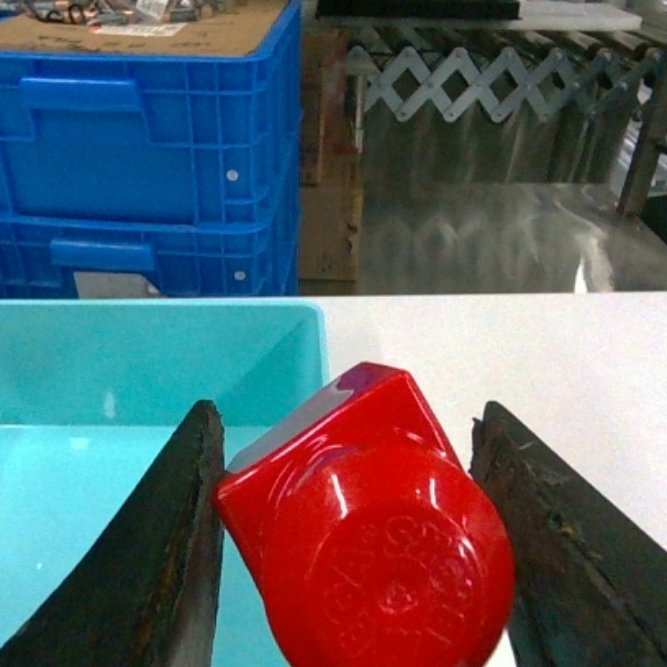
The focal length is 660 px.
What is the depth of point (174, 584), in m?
0.067
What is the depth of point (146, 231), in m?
0.636
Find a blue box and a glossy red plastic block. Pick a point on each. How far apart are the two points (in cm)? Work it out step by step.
Blue box: pixel (117, 138), depth ≈ 59.7 cm
Glossy red plastic block: pixel (374, 551), depth ≈ 6.9 cm
Gap in the image plane ≈ 23.3 cm
Depth gap = 59.7 − 6.9 = 52.8 cm
Total distance = √(gap in the image plane² + depth gap²) = √(23.3² + 52.8²) = 57.7 cm
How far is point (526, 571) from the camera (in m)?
0.074
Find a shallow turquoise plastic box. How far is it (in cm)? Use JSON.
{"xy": [58, 395], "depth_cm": 44.6}
